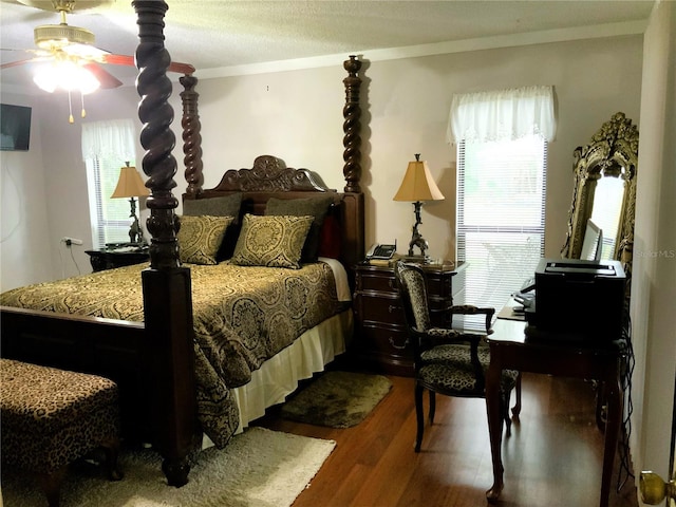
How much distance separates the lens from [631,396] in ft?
8.55

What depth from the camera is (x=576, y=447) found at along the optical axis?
2.74 m

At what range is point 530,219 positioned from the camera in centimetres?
376

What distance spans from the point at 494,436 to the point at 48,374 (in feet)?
6.63

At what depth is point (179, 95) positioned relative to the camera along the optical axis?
15.6 ft

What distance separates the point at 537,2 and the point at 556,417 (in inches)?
93.2

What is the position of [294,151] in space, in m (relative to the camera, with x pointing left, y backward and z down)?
(0.37, -4.39, -0.85)

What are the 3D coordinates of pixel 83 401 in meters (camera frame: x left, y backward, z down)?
(1.09, -2.25, 0.64)

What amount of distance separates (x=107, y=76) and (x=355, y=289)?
7.01 feet

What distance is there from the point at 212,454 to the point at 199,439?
225 mm

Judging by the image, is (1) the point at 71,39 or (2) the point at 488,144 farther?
(2) the point at 488,144

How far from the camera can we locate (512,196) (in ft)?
12.5

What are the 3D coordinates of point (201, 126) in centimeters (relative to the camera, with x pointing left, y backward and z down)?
(123, -473, -115)

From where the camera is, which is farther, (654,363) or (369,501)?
(369,501)

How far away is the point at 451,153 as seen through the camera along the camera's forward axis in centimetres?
389

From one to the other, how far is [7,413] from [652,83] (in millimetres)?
3134

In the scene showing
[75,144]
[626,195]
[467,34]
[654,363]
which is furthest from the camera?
[75,144]

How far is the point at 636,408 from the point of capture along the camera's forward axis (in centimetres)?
246

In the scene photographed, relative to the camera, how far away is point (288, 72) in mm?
4324

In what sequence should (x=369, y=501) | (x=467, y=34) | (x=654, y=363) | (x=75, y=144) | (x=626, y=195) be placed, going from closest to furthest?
(x=654, y=363) < (x=369, y=501) < (x=626, y=195) < (x=467, y=34) < (x=75, y=144)

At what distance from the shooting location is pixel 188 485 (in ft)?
7.95

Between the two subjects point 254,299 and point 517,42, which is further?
point 517,42

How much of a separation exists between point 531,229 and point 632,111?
979 millimetres
